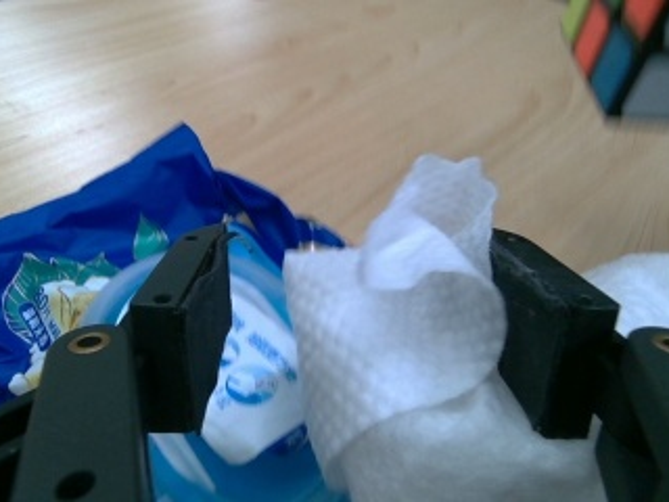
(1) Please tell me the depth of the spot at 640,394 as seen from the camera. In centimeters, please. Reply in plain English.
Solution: Seen from the camera, the spot at 640,394 lies at a depth of 6.2 centimeters.
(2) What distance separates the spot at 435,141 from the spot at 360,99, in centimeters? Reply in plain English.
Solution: Measured in 3D, the distance from the spot at 435,141 to the spot at 360,99 is 6.0 centimeters.
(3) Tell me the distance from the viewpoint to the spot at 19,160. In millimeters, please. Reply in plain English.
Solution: The spot at 19,160 lies at roughly 224 millimeters from the camera.
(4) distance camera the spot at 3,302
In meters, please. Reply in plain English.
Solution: The depth of the spot at 3,302 is 0.141 meters.
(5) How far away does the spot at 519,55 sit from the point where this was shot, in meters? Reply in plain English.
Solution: Along the camera's viewing axis, the spot at 519,55 is 0.380 meters out.
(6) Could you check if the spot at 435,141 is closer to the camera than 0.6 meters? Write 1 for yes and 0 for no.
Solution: 1
